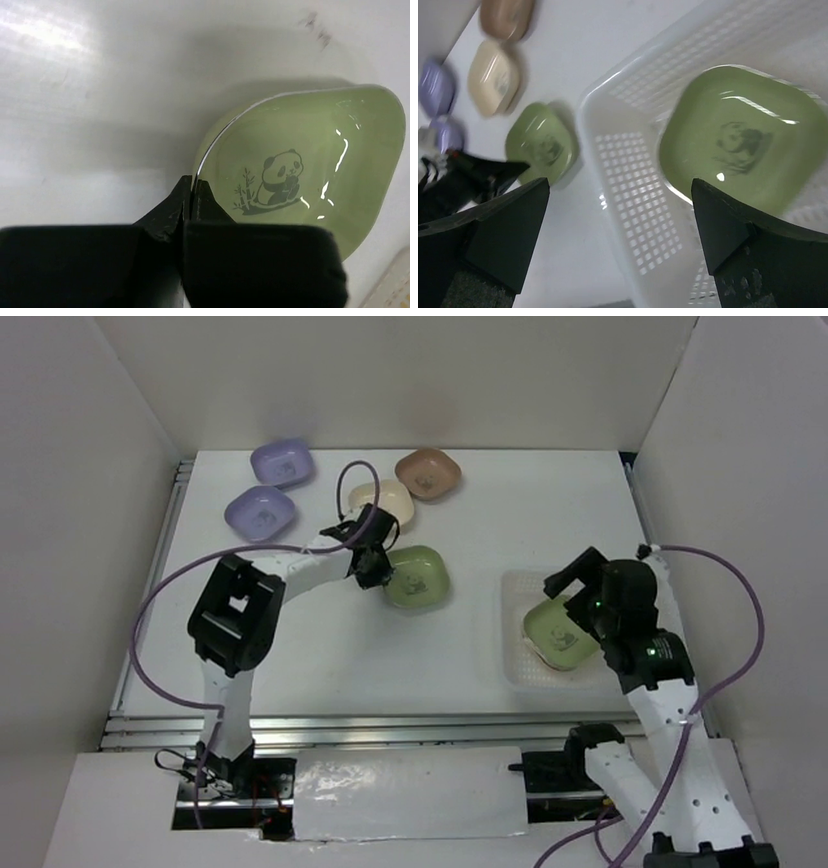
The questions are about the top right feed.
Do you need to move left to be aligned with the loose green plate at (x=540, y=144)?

Yes.

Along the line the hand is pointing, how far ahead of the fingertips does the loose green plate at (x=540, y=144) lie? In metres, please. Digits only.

0.236

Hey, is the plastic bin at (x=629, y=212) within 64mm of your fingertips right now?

No.

